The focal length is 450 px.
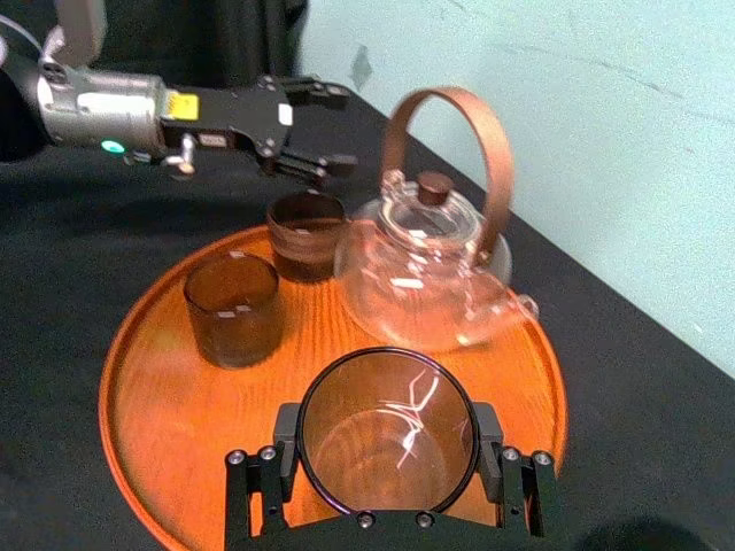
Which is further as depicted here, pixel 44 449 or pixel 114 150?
pixel 114 150

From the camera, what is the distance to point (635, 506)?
281 mm

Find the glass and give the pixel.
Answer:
[387,426]

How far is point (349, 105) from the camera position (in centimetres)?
76.9

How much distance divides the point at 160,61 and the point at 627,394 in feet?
3.092

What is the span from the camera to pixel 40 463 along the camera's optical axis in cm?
27.3

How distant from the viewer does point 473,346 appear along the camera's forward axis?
1.209ft

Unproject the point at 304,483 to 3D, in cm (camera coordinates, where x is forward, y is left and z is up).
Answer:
(27.3, 4.0, -12.2)

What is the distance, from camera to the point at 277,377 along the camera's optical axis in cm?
33.1

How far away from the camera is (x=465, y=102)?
27.5 cm

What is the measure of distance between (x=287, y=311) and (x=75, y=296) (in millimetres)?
180

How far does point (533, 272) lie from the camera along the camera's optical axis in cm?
45.5

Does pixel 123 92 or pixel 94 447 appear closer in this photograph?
pixel 94 447

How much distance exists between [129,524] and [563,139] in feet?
1.592

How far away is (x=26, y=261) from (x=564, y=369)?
479 mm

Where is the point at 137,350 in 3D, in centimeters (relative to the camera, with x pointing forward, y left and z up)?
(33.5, 17.4, -5.1)

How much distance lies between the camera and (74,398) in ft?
1.009

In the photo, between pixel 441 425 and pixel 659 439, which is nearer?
pixel 441 425
